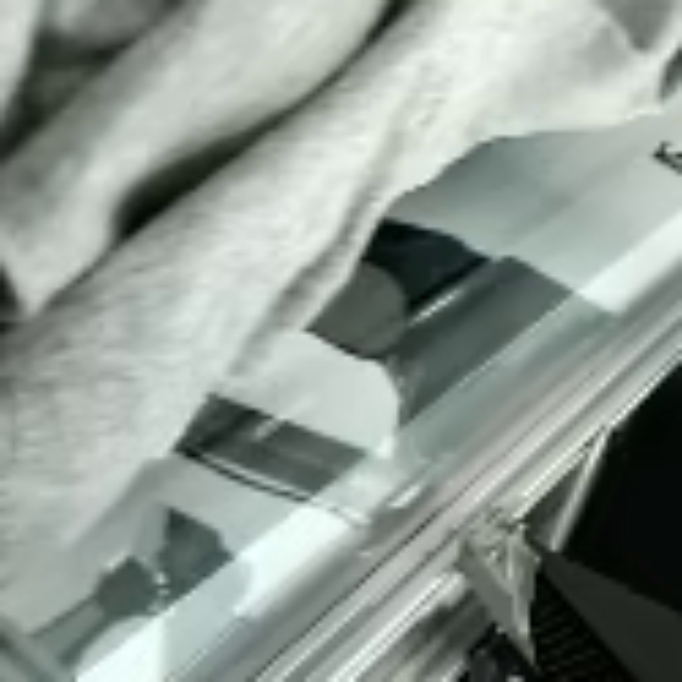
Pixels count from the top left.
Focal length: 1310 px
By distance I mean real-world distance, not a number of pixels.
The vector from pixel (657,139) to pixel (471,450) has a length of 158 millimetres.
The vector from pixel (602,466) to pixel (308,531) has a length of 276 millimetres.
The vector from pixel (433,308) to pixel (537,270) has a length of 64 millimetres.
